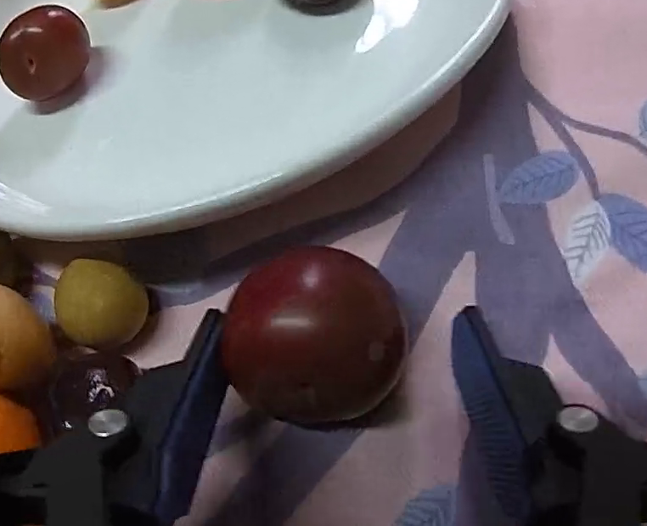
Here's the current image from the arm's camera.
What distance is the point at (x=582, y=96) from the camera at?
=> roughly 15.2 centimeters
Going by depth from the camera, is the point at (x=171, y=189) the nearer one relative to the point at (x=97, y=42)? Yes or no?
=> yes
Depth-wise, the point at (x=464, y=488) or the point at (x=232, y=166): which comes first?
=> the point at (x=464, y=488)
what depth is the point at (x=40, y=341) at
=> roughly 12.0 centimeters
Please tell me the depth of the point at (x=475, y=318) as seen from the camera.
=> roughly 11.1 centimeters
